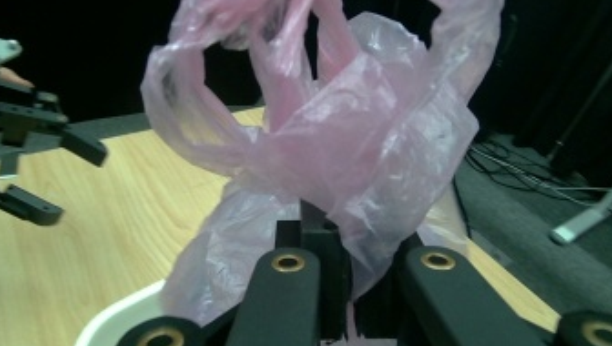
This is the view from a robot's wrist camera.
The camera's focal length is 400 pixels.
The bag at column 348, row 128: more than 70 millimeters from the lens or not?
yes
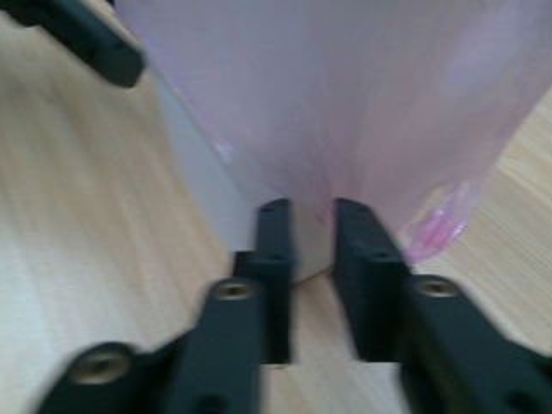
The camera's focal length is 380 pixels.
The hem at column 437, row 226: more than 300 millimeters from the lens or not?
no
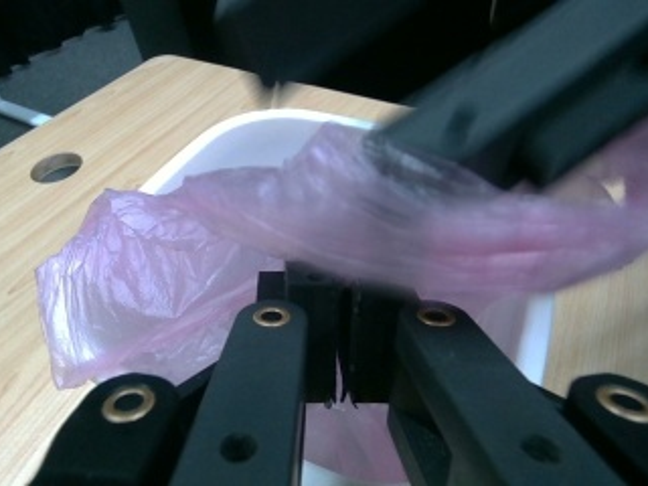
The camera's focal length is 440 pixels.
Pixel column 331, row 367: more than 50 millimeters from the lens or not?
yes
